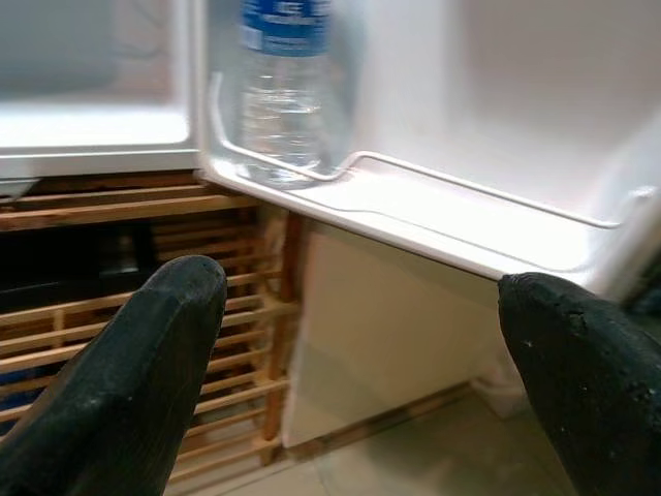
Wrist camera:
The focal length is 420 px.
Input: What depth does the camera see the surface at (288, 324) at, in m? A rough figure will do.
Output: Roughly 0.61 metres from the viewpoint.
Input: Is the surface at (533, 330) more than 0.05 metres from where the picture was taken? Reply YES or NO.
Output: YES
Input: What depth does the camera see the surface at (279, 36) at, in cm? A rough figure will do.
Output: 28 centimetres, roughly.
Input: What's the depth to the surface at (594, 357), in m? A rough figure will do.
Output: That's 0.07 metres.
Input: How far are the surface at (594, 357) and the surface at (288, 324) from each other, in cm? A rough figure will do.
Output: Close to 56 centimetres.
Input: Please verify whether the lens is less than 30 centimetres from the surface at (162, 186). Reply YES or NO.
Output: NO
